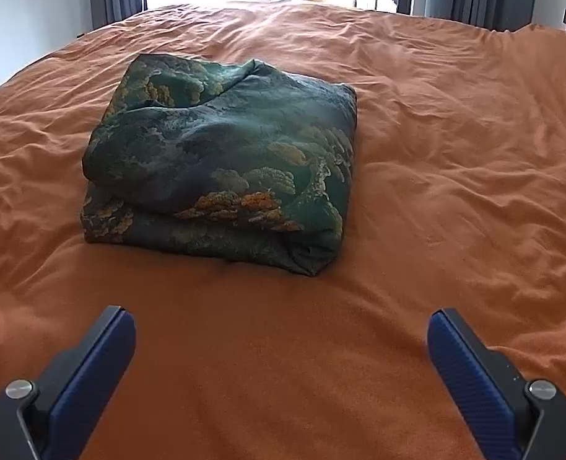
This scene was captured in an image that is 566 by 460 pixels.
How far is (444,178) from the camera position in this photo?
485 mm

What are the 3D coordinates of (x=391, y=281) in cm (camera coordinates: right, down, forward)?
(10.3, 5.0, 34.9)

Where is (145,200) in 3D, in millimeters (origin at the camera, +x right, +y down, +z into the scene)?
(-125, -25, 330)

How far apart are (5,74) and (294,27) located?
63.68 inches

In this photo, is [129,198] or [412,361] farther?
[129,198]

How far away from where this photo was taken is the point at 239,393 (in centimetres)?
26.3

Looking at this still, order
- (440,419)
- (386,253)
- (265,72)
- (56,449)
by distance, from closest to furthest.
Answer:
(56,449) < (440,419) < (386,253) < (265,72)

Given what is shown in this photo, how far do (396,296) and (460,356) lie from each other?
254 millimetres

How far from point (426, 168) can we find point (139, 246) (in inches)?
15.18

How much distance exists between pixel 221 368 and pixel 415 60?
91.9 cm

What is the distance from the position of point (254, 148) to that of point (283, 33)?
31.04 inches

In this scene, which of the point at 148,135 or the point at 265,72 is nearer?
the point at 148,135

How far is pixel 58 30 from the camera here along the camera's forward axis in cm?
184.2

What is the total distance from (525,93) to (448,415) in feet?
2.82

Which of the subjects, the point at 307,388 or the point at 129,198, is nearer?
the point at 307,388

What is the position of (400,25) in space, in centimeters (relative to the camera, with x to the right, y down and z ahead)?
(44.2, -75.0, 122.1)

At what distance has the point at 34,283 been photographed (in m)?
0.33

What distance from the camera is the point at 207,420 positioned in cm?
24.6

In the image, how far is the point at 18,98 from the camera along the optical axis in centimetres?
66.0

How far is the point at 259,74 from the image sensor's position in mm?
453

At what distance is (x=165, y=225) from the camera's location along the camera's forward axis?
359mm

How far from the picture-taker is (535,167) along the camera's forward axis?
1.692 feet

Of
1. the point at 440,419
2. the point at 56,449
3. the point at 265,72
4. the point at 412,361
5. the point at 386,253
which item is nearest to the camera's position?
the point at 56,449
